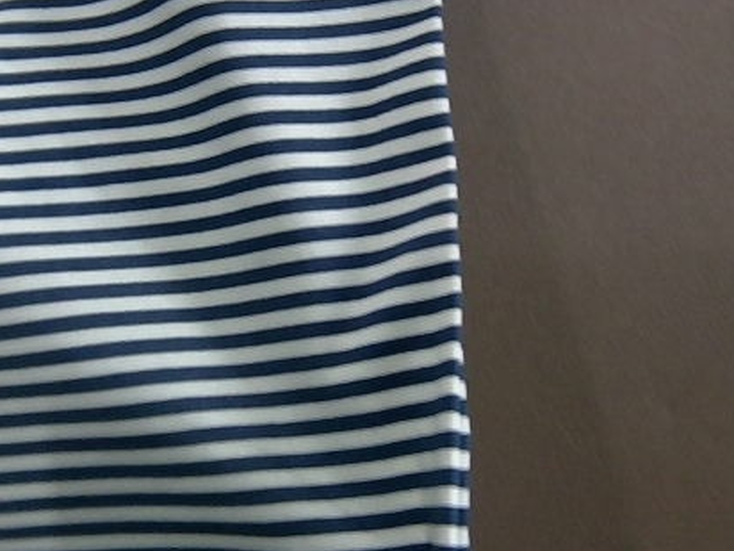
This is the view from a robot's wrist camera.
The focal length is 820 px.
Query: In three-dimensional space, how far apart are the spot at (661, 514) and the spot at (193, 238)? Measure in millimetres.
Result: I'd say 111 mm.
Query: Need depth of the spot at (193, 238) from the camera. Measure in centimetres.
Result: I'd say 17.3 cm.
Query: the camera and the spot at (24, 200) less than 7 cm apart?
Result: No
